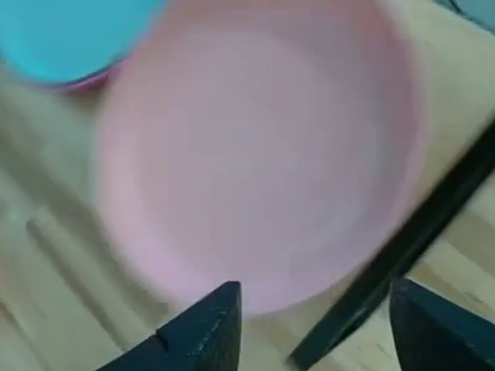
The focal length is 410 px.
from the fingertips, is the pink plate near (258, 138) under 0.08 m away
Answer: nope
